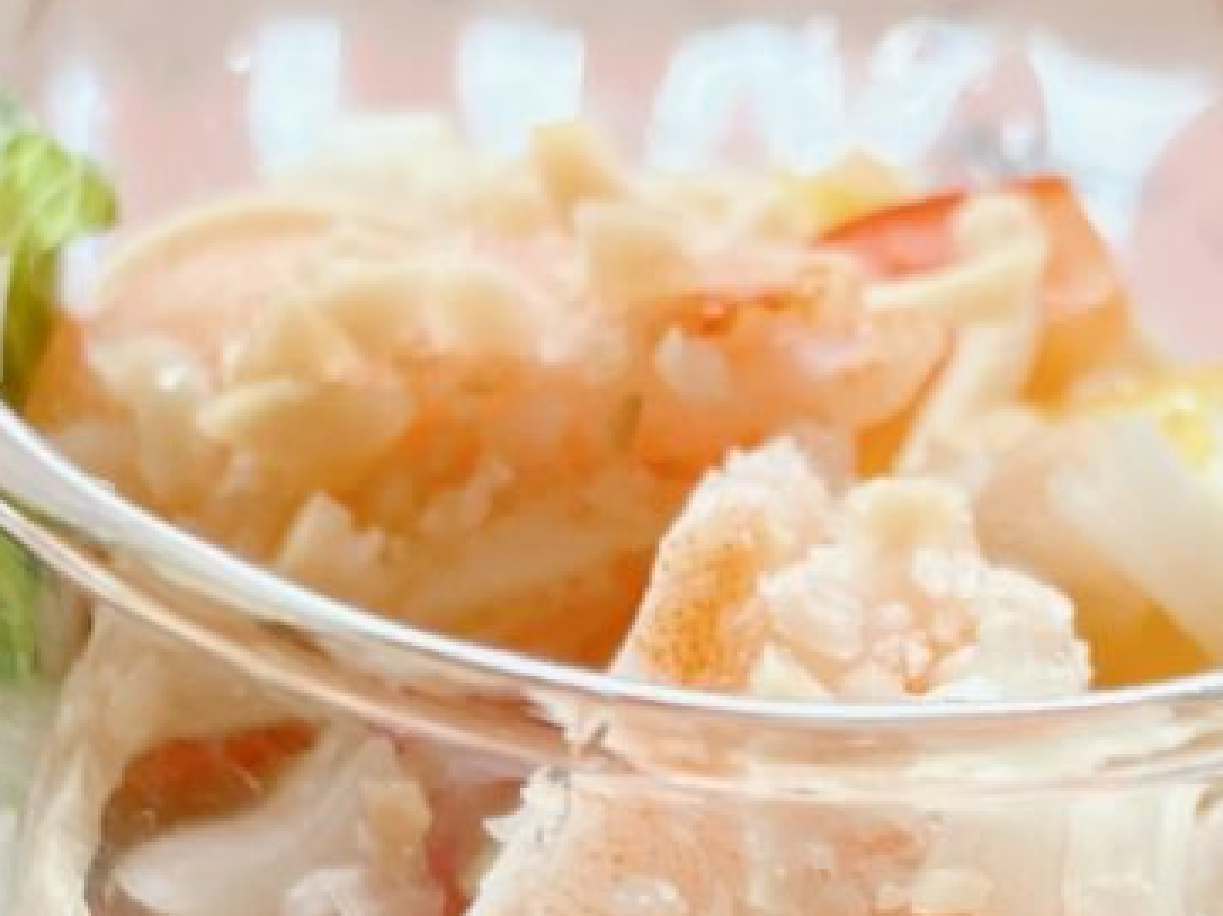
How wide is the shrimp at (471, 376), so I know how far to open the claw in centimetres? Just the number.
=> 1.8
i need the depth for the shrimp at (471, 376)
Answer in centimetres. Just the number.
=> 20.9
